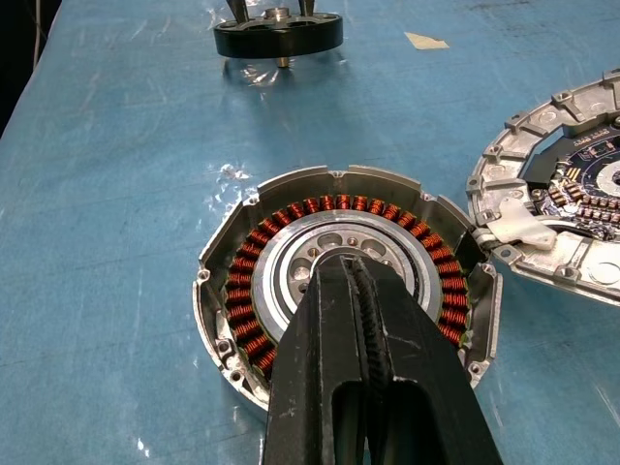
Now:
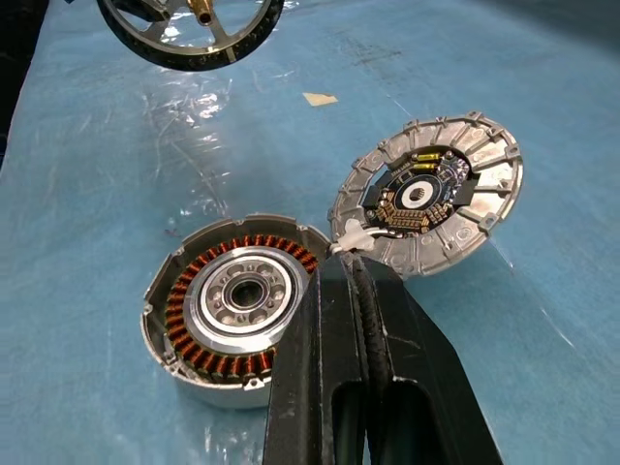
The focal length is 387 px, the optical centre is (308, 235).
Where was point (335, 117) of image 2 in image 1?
[447, 67]
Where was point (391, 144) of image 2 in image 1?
[577, 99]
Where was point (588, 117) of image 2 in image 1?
out of view
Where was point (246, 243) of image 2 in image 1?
[343, 205]
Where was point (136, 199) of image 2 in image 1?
[190, 126]
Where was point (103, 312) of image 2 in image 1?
[135, 262]
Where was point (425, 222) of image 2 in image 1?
out of view
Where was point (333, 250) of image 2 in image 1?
[480, 237]
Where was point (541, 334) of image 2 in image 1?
out of view
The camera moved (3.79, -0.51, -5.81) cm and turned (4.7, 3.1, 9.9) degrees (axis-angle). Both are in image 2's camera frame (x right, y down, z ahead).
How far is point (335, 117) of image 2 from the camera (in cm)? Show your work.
In image 1: (447, 67)
Lens distortion: small
With the camera's turn undone = (447, 67) rotated by (-4.7, -3.1, -9.9) degrees = (393, 87)
Parallax in x = 393 - 335 = 58 px
Pixels from centre = 393 - 308 = 85 px
Depth = (focal length * move right - pixels from centre * move ahead) / parallax = (387 * 3.79 - 85 * (-5.81)) / 58 = (1466.73 - (-493.85)) / 58 = 1960.58 / 58 = 33.8 cm
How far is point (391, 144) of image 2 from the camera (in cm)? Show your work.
In image 1: (577, 99)
Lens distortion: small
With the camera's turn undone = (577, 99) rotated by (-4.7, -3.1, -9.9) degrees = (517, 98)
Parallax in x = 517 - 391 = 126 px
Pixels from centre = 517 - 308 = 209 px
Depth = (focal length * move right - pixels from centre * move ahead) / parallax = (387 * 3.79 - 209 * (-5.81)) / 126 = (1466.73 - (-1214.29)) / 126 = 2681.02 / 126 = 21.3 cm
